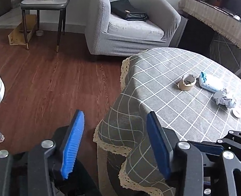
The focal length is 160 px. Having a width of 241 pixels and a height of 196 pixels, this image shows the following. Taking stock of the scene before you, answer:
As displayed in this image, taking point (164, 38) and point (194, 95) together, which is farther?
point (164, 38)

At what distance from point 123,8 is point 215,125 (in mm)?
1278

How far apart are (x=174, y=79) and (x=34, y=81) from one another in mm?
932

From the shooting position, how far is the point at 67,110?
870 mm

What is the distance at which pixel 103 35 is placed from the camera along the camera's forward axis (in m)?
1.04

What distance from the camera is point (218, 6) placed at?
1.40 metres

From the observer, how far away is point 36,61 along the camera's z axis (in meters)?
1.11

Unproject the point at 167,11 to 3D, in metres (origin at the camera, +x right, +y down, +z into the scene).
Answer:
(0.400, -0.700, 1.122)

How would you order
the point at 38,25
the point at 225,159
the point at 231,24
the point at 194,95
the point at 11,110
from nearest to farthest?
1. the point at 225,159
2. the point at 194,95
3. the point at 11,110
4. the point at 231,24
5. the point at 38,25

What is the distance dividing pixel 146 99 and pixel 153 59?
159 mm

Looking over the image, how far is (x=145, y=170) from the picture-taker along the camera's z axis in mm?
259

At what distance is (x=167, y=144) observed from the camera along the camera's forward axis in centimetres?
9.3

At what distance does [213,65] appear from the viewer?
509mm

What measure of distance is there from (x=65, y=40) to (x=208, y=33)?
160.2 centimetres

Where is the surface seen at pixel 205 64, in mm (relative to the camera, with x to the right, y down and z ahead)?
(303, -110, 496)

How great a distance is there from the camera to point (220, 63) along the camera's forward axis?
5.014 ft

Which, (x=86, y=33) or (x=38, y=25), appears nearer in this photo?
(x=86, y=33)
